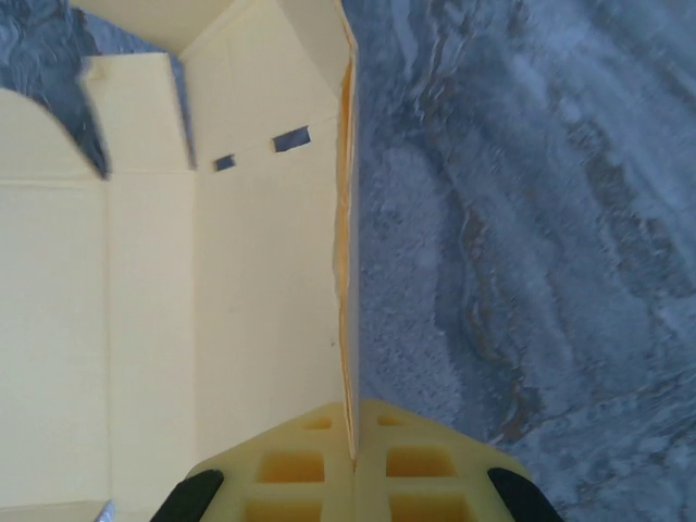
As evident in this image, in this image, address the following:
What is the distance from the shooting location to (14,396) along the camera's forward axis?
174mm

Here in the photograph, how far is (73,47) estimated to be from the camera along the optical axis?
0.739 feet

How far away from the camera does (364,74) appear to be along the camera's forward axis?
246 millimetres

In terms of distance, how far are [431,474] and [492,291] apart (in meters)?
0.170

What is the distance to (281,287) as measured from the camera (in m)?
0.137

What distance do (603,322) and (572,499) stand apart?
0.093 metres

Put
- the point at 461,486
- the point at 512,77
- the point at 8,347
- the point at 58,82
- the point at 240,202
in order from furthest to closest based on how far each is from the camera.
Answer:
the point at 512,77
the point at 58,82
the point at 8,347
the point at 240,202
the point at 461,486

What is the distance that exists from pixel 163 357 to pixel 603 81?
29.9 cm

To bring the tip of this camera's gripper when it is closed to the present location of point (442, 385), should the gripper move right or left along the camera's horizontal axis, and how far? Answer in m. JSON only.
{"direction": "right", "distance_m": 0.046}

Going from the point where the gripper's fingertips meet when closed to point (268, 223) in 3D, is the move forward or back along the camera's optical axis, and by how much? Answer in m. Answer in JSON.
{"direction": "forward", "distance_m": 0.048}

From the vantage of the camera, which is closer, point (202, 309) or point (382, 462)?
point (382, 462)

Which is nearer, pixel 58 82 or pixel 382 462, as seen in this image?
pixel 382 462

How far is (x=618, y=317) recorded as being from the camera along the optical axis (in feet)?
0.772

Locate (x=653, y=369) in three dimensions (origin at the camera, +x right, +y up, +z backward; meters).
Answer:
(0.167, -0.059, -0.232)

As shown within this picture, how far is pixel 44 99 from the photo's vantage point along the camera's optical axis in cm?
21.8

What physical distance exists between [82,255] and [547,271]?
0.231m

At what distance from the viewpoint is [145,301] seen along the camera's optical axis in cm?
17.9

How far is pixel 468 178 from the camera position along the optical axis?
24.1 centimetres

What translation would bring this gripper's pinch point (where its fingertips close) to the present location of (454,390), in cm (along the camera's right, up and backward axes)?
(5.2, -3.0, -12.1)

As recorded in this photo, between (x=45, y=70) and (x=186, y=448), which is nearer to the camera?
(x=186, y=448)

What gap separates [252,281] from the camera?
0.489 ft

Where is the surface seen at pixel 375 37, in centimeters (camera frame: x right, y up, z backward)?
(1.6, 13.4, -25.2)

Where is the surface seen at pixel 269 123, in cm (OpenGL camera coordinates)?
(-2.6, 4.4, -13.7)

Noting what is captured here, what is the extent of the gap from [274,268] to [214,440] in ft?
0.262

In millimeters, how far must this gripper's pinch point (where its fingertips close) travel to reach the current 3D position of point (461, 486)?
37

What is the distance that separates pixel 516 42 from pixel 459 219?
0.126 metres

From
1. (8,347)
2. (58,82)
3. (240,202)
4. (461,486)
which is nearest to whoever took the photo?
(461,486)
